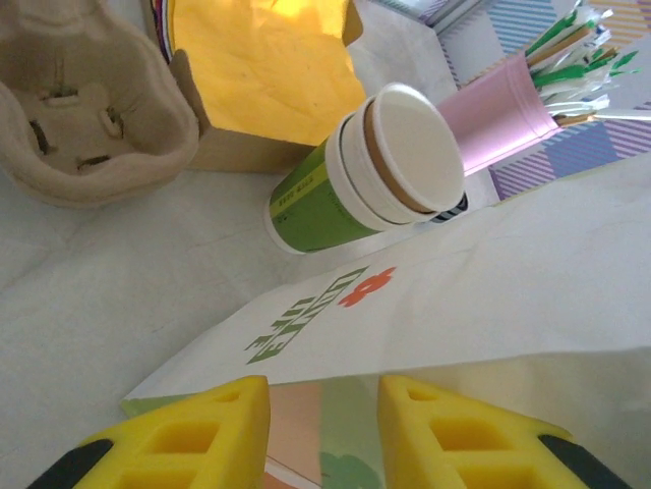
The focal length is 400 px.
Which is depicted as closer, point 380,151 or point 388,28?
point 380,151

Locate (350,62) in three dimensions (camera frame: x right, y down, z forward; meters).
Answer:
(0.033, -0.197, 0.428)

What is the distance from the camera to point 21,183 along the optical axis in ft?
0.623

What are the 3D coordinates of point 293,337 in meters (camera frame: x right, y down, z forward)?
(-0.010, 0.035, 0.153)

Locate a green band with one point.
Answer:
(315, 208)

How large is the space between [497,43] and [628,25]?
0.605 feet

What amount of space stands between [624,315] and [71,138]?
27.3 cm

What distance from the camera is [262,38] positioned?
1.133 feet

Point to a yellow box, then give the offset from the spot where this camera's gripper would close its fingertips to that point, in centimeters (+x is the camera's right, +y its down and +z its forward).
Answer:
[264, 61], offset (-4.8, -19.2, 24.7)

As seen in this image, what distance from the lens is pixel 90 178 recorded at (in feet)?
0.654

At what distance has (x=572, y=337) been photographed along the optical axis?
7.0cm

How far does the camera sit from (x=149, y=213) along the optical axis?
273mm

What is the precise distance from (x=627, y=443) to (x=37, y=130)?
27.9 cm

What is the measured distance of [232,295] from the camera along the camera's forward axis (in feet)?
0.969

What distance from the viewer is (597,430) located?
0.220ft

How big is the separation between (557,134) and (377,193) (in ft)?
1.853

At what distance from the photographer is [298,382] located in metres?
0.110

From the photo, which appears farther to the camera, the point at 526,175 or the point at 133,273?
the point at 526,175
